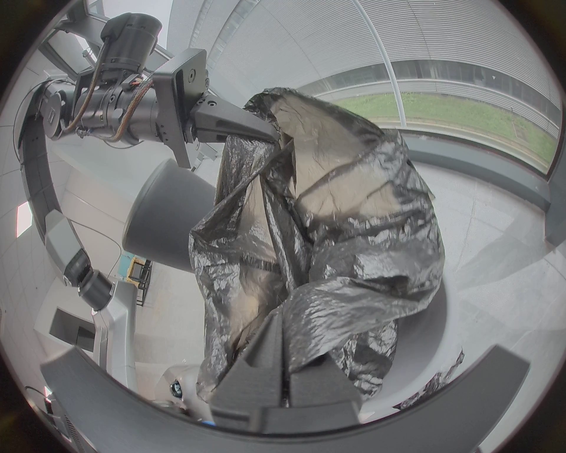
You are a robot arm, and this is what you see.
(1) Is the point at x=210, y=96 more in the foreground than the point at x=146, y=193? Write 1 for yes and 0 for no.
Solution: 1
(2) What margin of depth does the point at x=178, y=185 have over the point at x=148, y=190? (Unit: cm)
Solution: Approx. 6.7 cm.
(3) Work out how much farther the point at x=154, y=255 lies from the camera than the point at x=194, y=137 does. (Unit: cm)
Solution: Approx. 23.9 cm.
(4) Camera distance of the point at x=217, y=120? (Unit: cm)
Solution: Approx. 10.1 cm.
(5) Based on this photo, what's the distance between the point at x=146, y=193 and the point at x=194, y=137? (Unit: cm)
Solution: Approx. 30.8 cm.
